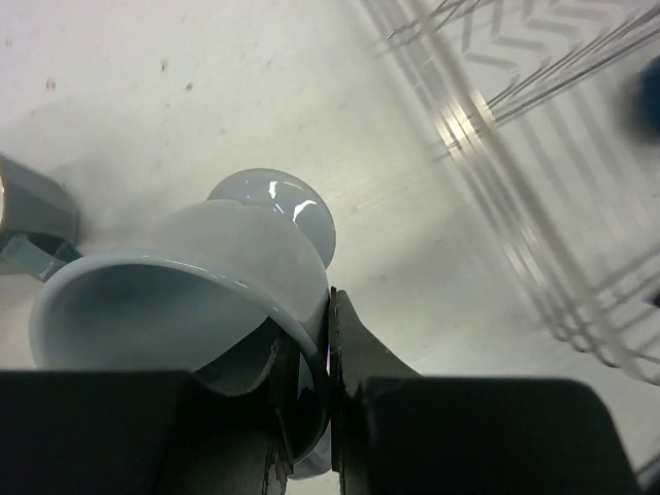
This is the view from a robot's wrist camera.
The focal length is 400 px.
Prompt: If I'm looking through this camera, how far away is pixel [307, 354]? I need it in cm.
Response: 10.4 cm.

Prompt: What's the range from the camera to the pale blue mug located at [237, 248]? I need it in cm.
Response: 10.5 cm.

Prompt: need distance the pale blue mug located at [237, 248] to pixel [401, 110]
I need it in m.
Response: 0.308 m.

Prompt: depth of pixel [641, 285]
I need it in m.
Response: 0.393 m.

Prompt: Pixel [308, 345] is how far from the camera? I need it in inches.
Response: 4.1 in.

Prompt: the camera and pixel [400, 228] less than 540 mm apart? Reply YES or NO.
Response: YES.

